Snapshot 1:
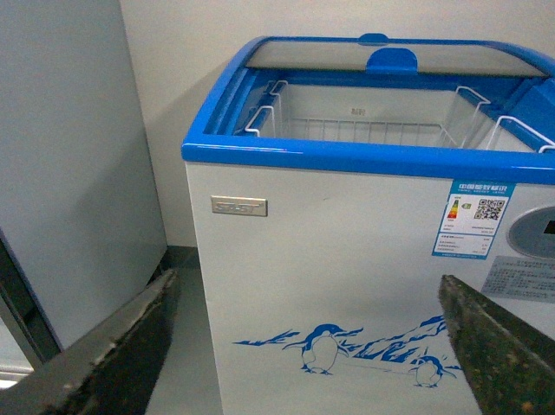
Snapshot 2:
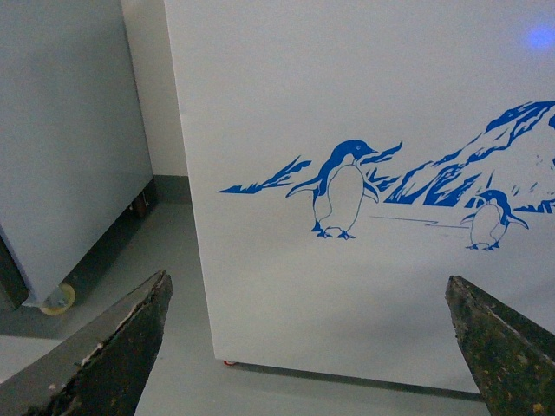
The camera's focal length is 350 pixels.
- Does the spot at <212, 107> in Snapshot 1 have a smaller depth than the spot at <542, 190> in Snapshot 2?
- no
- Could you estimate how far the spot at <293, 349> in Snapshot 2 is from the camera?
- 55.3 centimetres
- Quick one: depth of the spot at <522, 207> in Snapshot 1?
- 37.0 centimetres
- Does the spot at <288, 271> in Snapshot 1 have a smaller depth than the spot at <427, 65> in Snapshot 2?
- no
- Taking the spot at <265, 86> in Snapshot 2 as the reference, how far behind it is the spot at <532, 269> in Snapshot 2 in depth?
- 6.4 centimetres
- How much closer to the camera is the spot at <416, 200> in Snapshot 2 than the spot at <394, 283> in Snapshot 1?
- 6.5 centimetres
